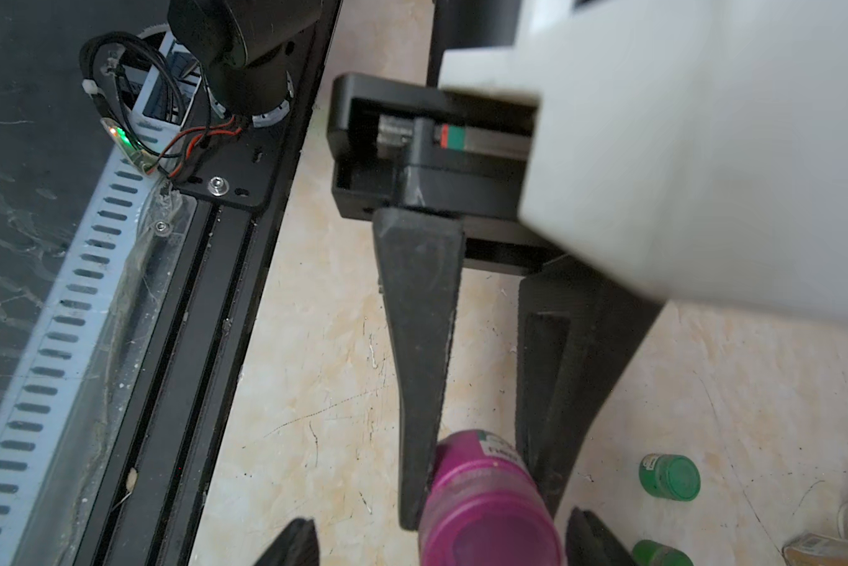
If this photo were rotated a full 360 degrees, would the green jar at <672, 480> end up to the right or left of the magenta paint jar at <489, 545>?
right
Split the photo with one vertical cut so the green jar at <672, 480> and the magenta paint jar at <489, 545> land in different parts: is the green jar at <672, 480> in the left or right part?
right
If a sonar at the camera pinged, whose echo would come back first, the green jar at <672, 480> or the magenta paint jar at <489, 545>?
the magenta paint jar
